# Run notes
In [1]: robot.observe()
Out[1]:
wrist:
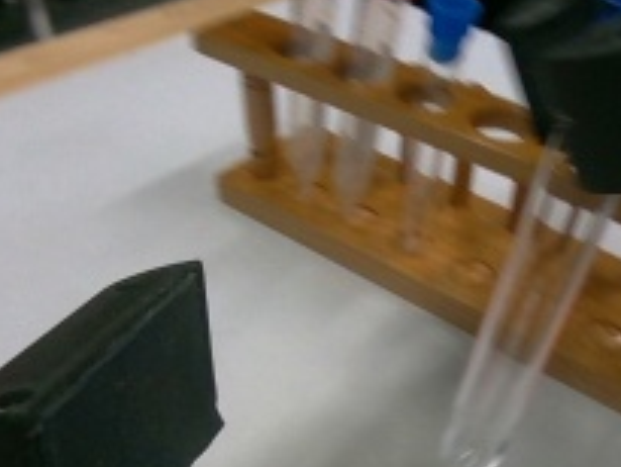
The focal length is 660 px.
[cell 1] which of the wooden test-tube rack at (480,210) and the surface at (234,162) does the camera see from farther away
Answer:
The surface at (234,162)
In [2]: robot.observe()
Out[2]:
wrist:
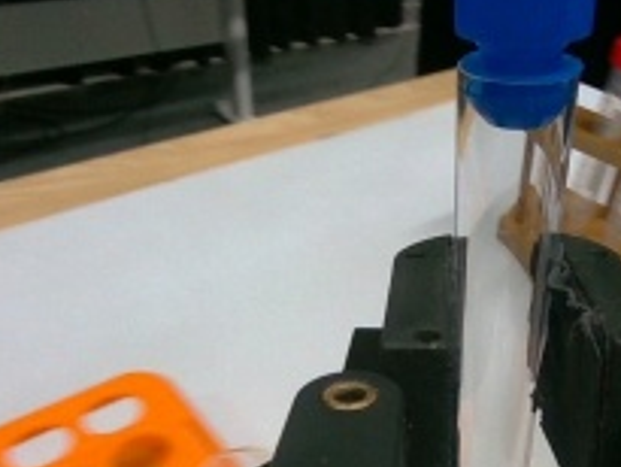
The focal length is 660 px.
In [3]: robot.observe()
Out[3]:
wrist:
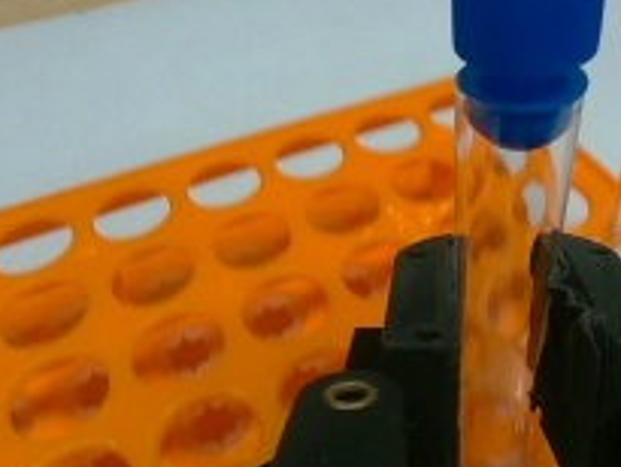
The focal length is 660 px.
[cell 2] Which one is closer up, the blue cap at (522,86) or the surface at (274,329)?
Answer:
The blue cap at (522,86)
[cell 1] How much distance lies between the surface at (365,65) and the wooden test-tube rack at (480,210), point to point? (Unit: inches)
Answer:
3.8 in
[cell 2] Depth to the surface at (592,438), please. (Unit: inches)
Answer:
2.9 in
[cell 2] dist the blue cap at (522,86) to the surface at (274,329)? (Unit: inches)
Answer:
11.1 in
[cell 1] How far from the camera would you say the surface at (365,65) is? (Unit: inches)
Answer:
9.7 in
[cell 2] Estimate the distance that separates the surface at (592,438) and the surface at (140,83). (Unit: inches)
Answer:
91.2 in
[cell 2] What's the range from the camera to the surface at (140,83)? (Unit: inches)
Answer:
89.2 in
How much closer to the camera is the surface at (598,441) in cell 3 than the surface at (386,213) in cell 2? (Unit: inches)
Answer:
13.8 in
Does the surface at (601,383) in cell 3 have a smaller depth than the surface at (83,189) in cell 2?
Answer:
Yes
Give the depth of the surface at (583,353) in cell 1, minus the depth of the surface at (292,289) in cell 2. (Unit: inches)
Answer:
-5.2 in
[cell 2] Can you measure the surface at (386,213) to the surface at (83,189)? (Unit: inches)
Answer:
8.4 in
